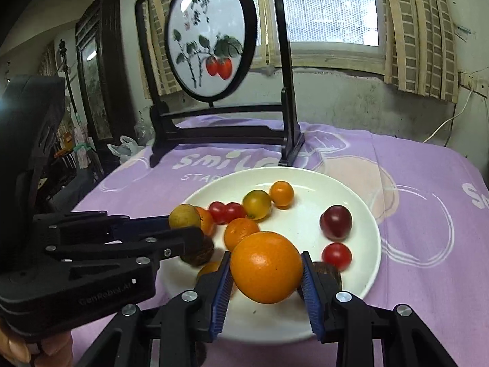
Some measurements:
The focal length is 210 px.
Starting at the camera, which would the arm touch after the shorter straight move, the red tomato at (336, 254) or the orange fruit at (266, 269)?
[1] the red tomato [2] the orange fruit

2

A robot must reject the incorrect claim about distance to the camera. Which does it reject: the orange fruit at (266, 269) is nearer or the red tomato at (336, 254) is nearer?
[1] the orange fruit is nearer [2] the red tomato is nearer

2

